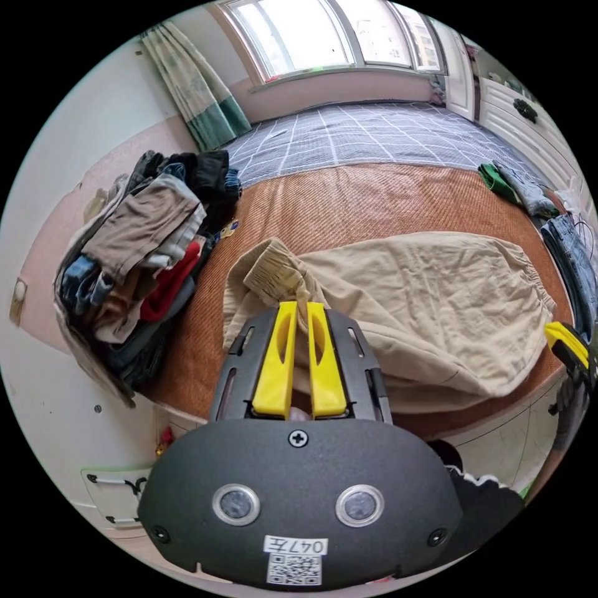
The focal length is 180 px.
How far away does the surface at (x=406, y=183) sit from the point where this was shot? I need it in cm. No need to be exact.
68 cm.

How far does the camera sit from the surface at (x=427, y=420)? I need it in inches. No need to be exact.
13 in.

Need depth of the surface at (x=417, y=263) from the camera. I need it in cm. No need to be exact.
45 cm.

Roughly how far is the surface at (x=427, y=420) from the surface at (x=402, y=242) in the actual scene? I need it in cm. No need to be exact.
52 cm.

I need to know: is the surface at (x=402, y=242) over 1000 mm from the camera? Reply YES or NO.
NO.

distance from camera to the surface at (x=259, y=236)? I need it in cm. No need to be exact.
73 cm.

